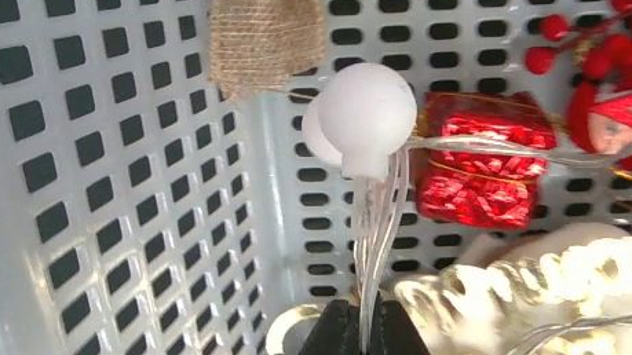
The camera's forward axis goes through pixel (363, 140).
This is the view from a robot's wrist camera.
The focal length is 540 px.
What is the vector from the point where the gripper's fingertips close together to the red foil gift? Camera axes: x right, y down, z forward. Unit: m. -> (0.033, -0.018, 0.064)
